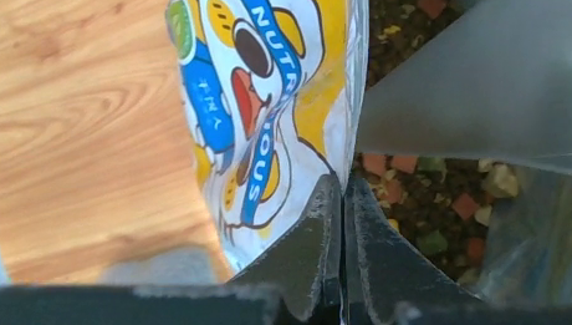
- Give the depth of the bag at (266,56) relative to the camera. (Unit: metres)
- about 0.166 metres
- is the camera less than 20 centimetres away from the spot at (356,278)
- yep
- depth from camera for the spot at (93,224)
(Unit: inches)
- about 18.8 inches
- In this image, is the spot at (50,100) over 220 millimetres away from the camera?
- yep
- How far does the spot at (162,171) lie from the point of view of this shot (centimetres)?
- about 45.8 centimetres
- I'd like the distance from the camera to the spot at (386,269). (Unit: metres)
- about 0.085 metres
